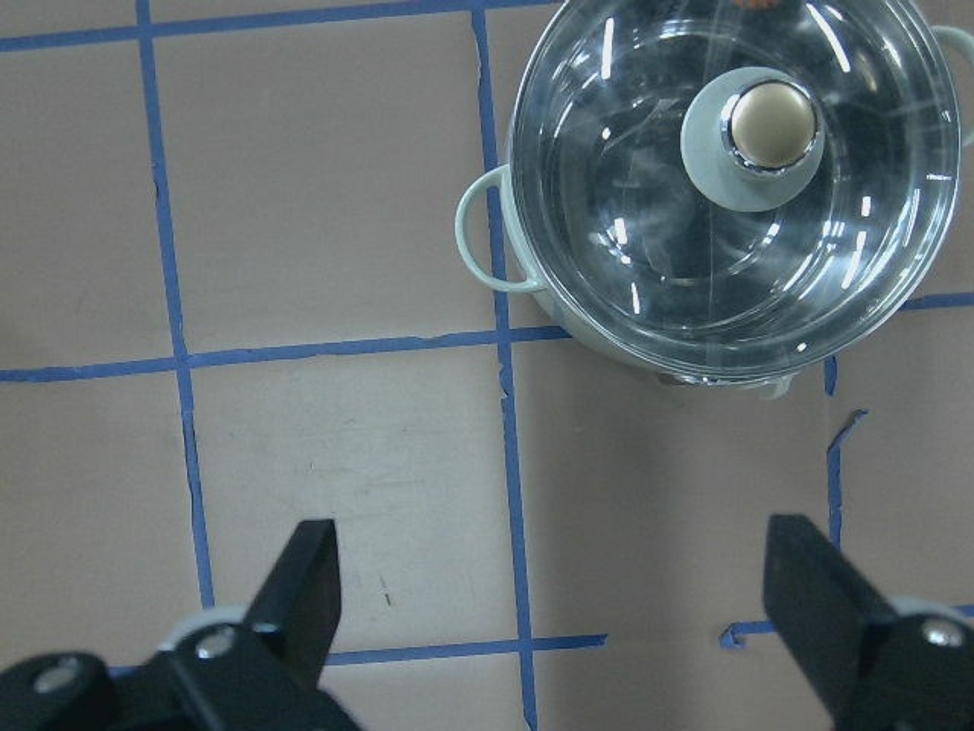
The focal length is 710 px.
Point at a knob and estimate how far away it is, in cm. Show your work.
Position in the image: (767, 125)
Opposite edges: (731, 135), (813, 115)
Span in pixels = sqrt((813 - 731)^2 + (135 - 115)^2) = 84 px
Real span: about 3.7 cm
Distance = focal length * real span / span in pixels = 710 * 3.7 / 84 = 31.3 cm
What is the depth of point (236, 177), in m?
0.512
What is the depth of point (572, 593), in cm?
53.4
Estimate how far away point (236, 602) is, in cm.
53.7
